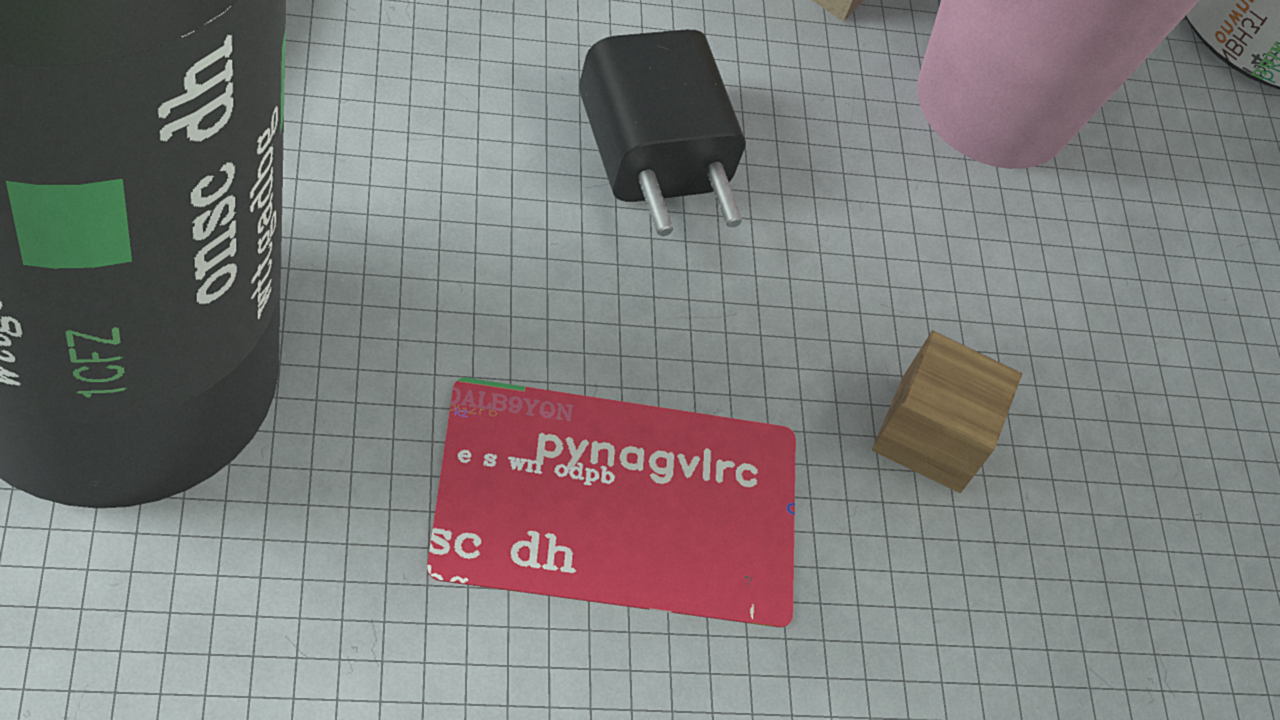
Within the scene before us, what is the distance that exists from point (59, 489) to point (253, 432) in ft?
0.147

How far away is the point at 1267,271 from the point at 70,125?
0.344m

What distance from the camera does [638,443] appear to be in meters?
0.411

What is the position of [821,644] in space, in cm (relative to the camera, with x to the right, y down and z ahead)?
(4.2, 6.6, 39.3)

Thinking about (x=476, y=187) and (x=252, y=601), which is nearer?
(x=252, y=601)

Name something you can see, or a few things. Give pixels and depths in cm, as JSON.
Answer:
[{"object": "card", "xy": [616, 504], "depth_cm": 40.1}, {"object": "cube", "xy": [947, 412], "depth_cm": 40.4}]

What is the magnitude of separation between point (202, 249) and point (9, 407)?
6.5 centimetres

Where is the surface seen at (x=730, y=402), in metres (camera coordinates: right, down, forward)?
(0.023, 0.011, 0.423)

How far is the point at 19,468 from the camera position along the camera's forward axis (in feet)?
1.200

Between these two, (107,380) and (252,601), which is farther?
(252,601)

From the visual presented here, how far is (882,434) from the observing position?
41.6cm

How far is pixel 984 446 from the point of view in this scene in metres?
0.402

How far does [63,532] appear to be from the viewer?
1.222ft

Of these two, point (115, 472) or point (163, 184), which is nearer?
point (163, 184)

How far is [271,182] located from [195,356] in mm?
41

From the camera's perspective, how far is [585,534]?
395mm

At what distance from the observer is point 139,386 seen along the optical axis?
33.6cm

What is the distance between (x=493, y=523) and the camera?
0.392 m
